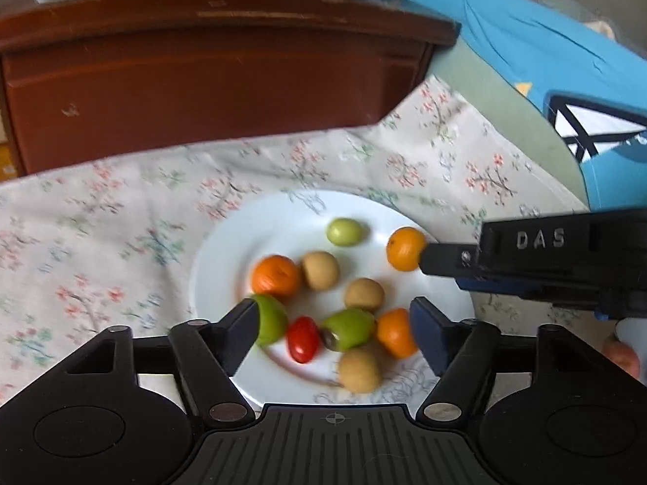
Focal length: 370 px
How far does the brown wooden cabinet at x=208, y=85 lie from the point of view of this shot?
11.7 in
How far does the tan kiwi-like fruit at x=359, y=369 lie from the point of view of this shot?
7.8 in
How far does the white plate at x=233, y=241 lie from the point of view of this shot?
10.3 in
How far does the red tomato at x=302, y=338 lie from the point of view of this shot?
8.2 in
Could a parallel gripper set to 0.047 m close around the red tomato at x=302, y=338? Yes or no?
Yes
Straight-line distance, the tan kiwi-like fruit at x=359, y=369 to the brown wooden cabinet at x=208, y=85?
10.3 in
